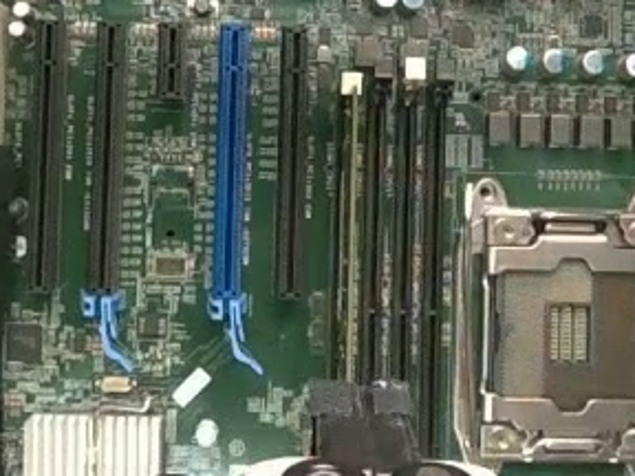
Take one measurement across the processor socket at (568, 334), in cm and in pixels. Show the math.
True size: about 8.3 cm
Edge pixels: (568, 212), (568, 461)
Apparent size = 461 - 212 = 249 px
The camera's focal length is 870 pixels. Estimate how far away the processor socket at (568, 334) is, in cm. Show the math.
Depth = focal length * true size / apparent size = 870 * 8.3 / 249 = 29.0 cm
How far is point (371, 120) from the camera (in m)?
0.293
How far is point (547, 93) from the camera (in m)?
0.298
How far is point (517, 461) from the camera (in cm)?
29.1
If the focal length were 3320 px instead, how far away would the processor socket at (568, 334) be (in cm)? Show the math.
Depth = focal length * true size / apparent size = 3320 * 8.3 / 249 = 110.7 cm
